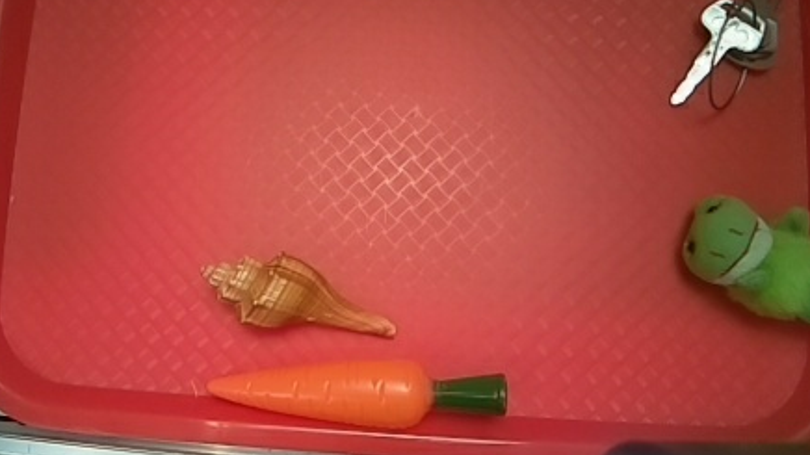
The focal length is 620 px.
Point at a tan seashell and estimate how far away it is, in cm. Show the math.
Position in the image: (290, 298)
Opposite edges: (297, 324), (301, 263)
Span in the image = √((301 - 297)² + (324 - 263)²) = 61 px
True span ≈ 2.7 cm
Distance = focal length · true span / span in the image = 620 · 2.7 / 61 = 27.4 cm
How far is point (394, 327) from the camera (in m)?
0.274
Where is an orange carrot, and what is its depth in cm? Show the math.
Position in the image: (346, 390)
Opposite edges: (212, 394), (506, 394)
Span in the image = 506 - 212 = 294 px
True span ≈ 12.6 cm
Distance = focal length · true span / span in the image = 620 · 12.6 / 294 = 26.6 cm
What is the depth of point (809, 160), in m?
0.275
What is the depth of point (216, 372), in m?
0.279
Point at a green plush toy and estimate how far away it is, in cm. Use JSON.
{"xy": [762, 264], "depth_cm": 24.9}
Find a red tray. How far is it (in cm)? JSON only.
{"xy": [327, 88], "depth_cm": 28.7}
